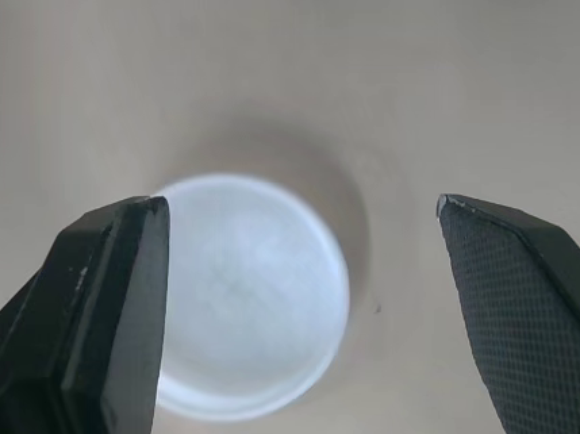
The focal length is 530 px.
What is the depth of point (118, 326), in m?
0.064
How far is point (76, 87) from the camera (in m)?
0.140
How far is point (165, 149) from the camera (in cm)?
13.9
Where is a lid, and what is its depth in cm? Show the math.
Position in the image: (248, 292)
Opposite edges: (251, 177), (254, 416)
Span in pixels = √((254 - 251)² + (416 - 177)²) = 239 px
Physical span ≈ 6.0 cm
Distance from the camera = focal length · physical span / span in pixels = 530 · 6.0 / 239 = 13.3 cm
